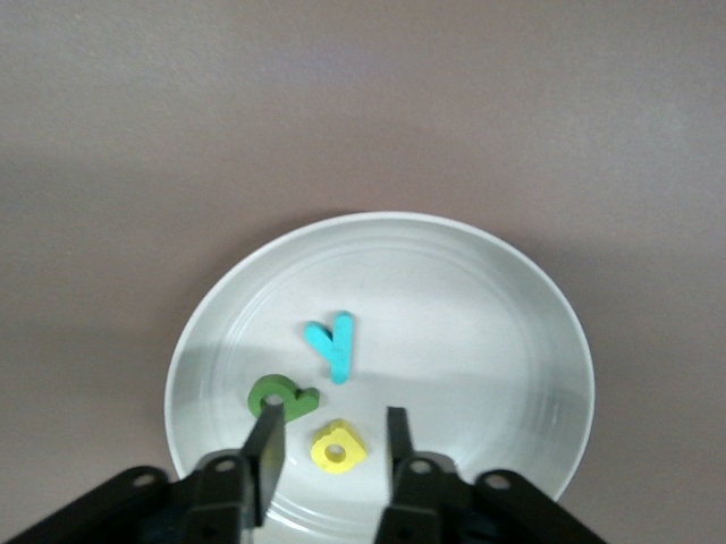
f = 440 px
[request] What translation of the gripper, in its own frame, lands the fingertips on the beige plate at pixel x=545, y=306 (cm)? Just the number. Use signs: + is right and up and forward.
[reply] 9, 4, 4
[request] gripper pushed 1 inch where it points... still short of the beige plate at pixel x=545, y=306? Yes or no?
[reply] yes
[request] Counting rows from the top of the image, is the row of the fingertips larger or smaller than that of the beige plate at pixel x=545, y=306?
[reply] larger
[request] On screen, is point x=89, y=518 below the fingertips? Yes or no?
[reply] yes
